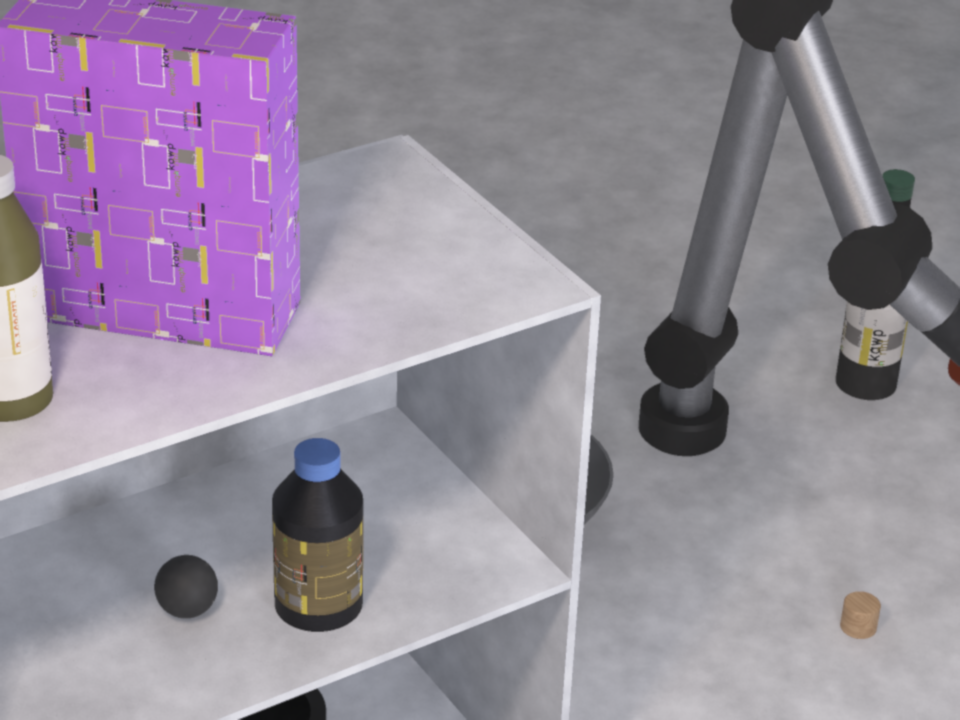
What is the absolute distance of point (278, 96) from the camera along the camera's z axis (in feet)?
4.242

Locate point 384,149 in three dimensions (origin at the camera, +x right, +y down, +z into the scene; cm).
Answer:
(-6.7, -14.8, 158.5)

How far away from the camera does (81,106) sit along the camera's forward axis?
129.7cm

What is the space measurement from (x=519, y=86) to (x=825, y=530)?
871 millimetres

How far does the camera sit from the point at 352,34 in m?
2.787

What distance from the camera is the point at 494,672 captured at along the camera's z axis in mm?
1717

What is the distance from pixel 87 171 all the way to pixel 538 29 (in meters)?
1.555

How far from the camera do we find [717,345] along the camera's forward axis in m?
2.041

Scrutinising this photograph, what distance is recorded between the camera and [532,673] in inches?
65.40

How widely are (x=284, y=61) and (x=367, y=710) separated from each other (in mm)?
670

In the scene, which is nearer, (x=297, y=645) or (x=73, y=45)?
(x=73, y=45)

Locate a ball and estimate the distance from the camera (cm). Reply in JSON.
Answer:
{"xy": [186, 586], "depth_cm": 149.5}

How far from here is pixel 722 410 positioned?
2095 millimetres

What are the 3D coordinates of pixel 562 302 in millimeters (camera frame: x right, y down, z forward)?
(52, -37, 1430)

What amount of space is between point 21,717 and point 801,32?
830 millimetres

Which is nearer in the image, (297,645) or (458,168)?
(297,645)

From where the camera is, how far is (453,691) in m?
1.792

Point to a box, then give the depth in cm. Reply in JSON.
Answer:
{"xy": [158, 165], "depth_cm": 130.9}

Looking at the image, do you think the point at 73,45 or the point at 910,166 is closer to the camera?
the point at 73,45
